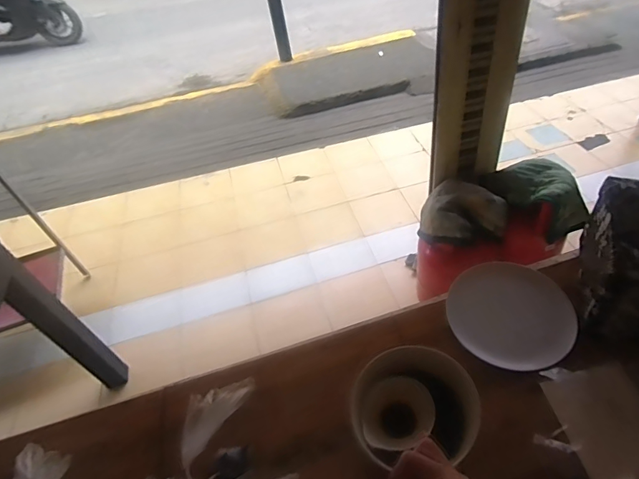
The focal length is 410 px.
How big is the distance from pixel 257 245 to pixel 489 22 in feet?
4.97

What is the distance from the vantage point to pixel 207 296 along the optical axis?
1.92 metres

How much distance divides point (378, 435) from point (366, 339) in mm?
182

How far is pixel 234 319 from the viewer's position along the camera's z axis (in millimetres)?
1828

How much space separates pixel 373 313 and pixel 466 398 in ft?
3.81

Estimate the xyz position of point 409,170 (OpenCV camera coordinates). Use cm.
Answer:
(53.4, -40.4, 237.2)

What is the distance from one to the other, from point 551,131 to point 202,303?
2.18 metres

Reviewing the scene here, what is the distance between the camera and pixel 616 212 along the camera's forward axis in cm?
61.2

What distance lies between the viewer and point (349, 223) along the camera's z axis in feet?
7.05

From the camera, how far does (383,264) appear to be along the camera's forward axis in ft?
6.22

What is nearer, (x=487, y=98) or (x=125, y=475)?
(x=125, y=475)

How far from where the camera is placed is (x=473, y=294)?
723mm

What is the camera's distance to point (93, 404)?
5.497ft

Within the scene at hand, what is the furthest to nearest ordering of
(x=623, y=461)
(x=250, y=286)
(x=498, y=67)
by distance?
(x=250, y=286) > (x=498, y=67) > (x=623, y=461)

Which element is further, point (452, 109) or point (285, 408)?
point (452, 109)

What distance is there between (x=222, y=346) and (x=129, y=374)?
34.2 centimetres

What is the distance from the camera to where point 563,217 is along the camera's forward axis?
128.1 centimetres

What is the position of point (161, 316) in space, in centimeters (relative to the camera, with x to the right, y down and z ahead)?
(-63.8, 31.9, 181.8)

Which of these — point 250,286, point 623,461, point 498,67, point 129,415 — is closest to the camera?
point 623,461

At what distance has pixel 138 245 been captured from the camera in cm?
224.9

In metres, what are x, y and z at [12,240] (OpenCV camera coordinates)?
(-1.498, 0.002, 2.272)

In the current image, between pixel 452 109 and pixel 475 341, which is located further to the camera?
pixel 452 109

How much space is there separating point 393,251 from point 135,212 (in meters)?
1.57
